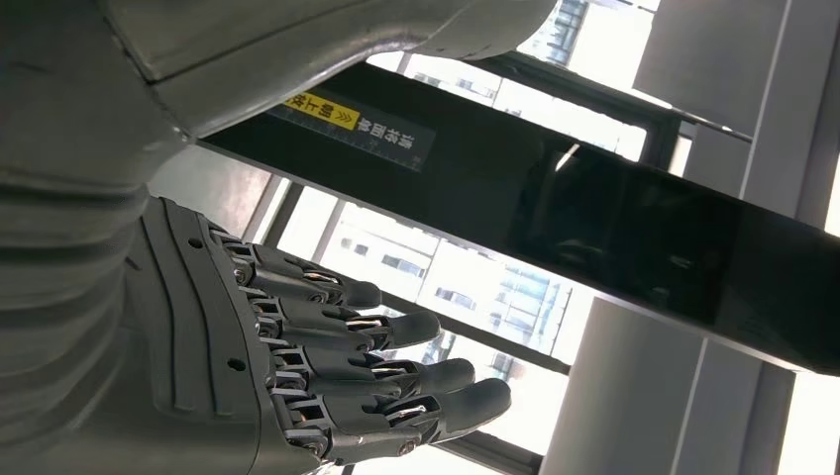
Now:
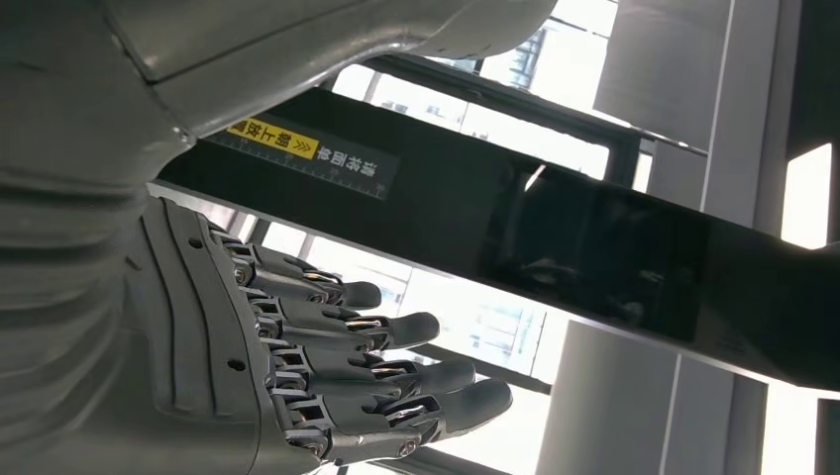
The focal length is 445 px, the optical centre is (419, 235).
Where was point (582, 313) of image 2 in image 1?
[608, 290]
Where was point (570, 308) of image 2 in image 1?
[596, 285]
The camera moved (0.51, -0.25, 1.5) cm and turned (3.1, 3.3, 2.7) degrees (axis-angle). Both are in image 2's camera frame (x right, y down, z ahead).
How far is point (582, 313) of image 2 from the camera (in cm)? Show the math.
In image 1: (608, 290)
Lens distortion: small
With the camera's turn undone = (608, 290) rotated by (-3.1, -3.3, -2.7) degrees = (583, 305)
Shift in y = 305 - 313 = -8 px, too small to triangulate
Estimated depth: about 30.9 cm
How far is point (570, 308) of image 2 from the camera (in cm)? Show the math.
In image 1: (596, 285)
Lens distortion: small
With the camera's turn undone = (596, 285) rotated by (-3.1, -3.3, -2.7) degrees = (571, 301)
Shift in y = 301 - 308 = -7 px, too small to triangulate
Estimated depth: about 31.0 cm
